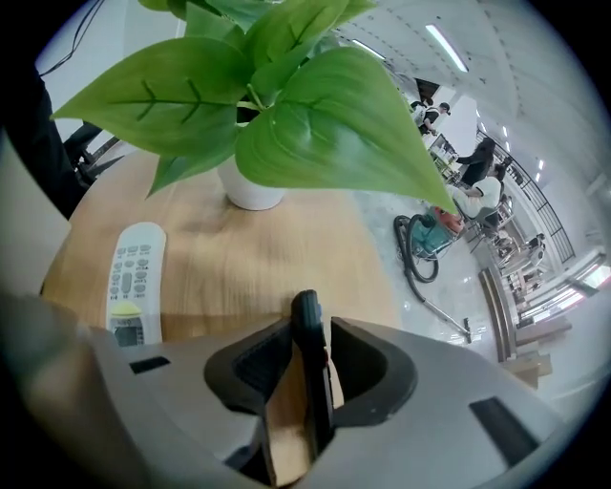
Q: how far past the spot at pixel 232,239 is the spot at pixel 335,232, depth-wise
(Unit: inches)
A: Approximately 1.9 in.
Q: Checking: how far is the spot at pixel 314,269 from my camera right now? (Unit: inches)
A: Approximately 6.2 in.
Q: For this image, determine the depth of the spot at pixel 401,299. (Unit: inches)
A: Approximately 29.6 in.
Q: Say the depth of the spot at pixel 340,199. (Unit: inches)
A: Approximately 9.4 in.
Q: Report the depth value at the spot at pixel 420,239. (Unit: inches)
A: Approximately 37.6 in.
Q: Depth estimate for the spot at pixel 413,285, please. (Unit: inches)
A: Approximately 32.0 in.
